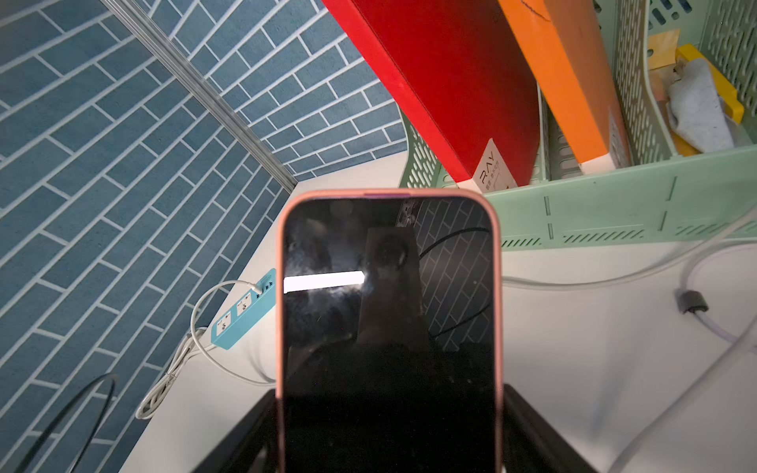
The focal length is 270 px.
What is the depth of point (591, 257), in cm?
26.5
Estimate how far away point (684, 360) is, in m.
0.19
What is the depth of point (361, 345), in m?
0.08
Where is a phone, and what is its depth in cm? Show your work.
Location: (390, 294)
Opposite edges: (277, 331), (501, 331)
Span in the image = 501 - 277 = 224 px
Actual span ≈ 6.6 cm
Distance from the camera = focal length * actual span / span in the image = 270 * 6.6 / 224 = 8.0 cm
